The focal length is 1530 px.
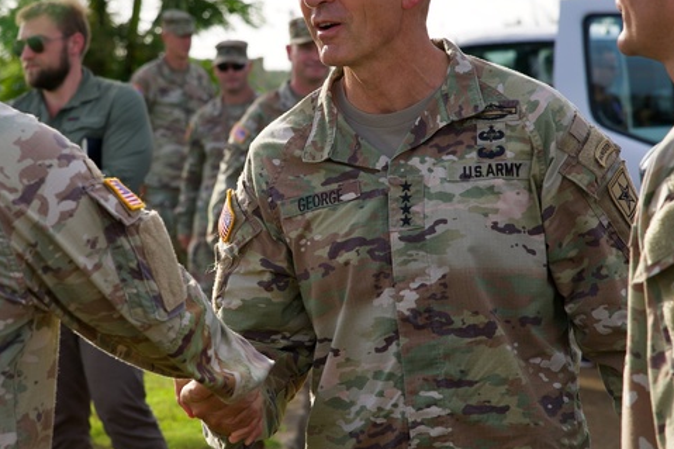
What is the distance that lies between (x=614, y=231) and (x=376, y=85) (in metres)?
0.68

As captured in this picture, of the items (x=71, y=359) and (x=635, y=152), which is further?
(x=635, y=152)

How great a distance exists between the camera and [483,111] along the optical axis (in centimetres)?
360

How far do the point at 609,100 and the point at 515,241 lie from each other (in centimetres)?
782

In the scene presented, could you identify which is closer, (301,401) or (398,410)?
(398,410)

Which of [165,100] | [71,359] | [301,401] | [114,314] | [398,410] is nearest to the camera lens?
[114,314]

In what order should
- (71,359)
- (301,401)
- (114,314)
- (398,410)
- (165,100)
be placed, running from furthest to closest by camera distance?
(165,100), (301,401), (71,359), (398,410), (114,314)

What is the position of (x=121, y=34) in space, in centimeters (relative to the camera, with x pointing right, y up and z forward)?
(-343, 303, 2415)

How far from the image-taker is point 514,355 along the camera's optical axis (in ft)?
11.5

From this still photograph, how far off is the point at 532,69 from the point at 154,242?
12004 mm

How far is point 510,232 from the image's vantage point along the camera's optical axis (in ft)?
11.5

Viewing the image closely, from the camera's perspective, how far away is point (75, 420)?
6557mm

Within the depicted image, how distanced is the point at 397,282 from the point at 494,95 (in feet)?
1.66

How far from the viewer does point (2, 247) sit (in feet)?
8.51

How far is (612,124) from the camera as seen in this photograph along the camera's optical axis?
36.1 ft

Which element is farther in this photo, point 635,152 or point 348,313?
point 635,152

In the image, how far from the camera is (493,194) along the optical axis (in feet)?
11.6

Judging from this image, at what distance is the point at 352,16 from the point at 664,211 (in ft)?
4.91

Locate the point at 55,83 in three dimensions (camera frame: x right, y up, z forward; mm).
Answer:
(-1274, 637, 6852)

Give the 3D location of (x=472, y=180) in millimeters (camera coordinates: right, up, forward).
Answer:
(313, 102, 3560)

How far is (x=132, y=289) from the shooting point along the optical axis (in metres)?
2.71

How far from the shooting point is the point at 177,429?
9448 mm

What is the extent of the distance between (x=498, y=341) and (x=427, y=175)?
42 centimetres
